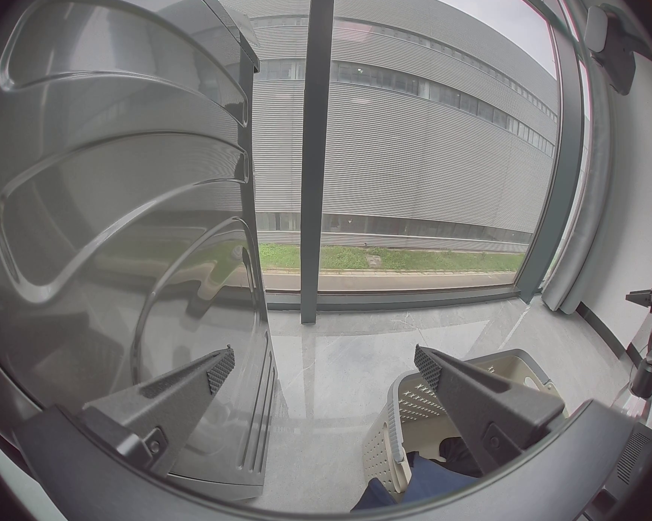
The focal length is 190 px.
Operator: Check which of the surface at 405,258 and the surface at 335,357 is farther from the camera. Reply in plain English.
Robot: I'd go with the surface at 405,258.
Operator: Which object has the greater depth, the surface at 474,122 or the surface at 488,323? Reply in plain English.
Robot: The more distant is the surface at 488,323.
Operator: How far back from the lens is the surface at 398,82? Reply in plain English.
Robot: 52.3 cm from the camera.
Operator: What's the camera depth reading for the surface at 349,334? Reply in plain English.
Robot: I'd estimate 79.4 cm.
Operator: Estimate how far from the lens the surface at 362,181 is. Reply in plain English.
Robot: Close to 71.1 cm.
